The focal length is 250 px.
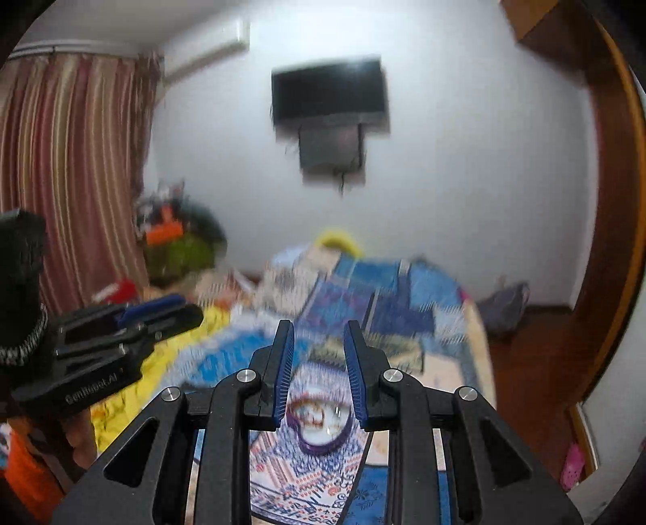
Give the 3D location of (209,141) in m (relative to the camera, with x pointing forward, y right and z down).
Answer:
(1.669, -0.832, -0.991)

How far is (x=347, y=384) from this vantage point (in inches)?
16.94

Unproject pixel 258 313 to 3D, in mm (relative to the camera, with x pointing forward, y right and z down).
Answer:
(739, -171, 140)

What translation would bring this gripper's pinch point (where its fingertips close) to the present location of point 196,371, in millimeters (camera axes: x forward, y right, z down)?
(335, -257, 189)

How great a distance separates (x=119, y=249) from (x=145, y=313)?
6.467ft

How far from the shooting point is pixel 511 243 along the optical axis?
1.301 meters

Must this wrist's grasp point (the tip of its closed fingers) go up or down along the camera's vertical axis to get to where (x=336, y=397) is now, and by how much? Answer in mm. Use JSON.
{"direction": "down", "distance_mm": 195}

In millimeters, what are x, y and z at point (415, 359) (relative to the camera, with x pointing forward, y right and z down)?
(483, 218, 199)

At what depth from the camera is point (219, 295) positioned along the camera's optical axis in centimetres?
119.0

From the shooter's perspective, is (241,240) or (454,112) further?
(241,240)

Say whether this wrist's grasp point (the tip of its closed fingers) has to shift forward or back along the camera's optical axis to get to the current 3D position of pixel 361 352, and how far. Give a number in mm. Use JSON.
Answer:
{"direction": "back", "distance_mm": 36}

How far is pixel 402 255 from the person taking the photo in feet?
5.193

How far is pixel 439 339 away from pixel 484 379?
0.181m

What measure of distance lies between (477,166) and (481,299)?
0.931 m

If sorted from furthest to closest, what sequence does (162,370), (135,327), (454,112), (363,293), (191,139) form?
(191,139)
(454,112)
(363,293)
(162,370)
(135,327)

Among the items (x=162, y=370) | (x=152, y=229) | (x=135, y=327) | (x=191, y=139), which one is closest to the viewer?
(x=135, y=327)

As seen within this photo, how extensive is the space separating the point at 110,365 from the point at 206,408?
64 millimetres

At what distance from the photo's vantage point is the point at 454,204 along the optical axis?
1354 mm

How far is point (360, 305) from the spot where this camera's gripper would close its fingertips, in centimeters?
66.8

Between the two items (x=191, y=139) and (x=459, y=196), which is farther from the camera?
(x=191, y=139)

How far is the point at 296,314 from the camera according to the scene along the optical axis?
76.5cm

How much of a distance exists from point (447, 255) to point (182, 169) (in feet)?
7.147

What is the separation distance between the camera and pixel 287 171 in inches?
62.92

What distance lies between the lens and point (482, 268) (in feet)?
4.712

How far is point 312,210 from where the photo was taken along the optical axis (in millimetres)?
1646

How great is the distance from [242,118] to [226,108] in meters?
0.192

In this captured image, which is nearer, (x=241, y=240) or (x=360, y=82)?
(x=360, y=82)
